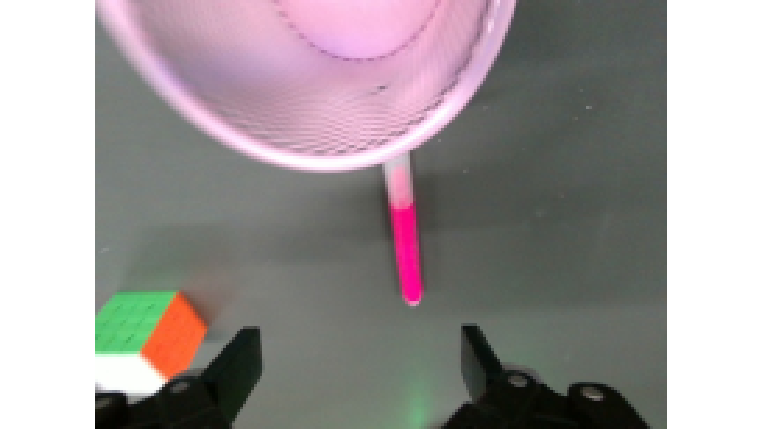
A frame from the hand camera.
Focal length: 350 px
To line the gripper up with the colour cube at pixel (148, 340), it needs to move 171 millimeters to the left.
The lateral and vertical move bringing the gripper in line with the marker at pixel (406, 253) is 26 millimeters to the right and 31 millimeters up.
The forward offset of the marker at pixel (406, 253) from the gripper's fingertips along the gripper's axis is 80 millimeters.
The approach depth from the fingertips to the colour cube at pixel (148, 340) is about 96 millimeters.
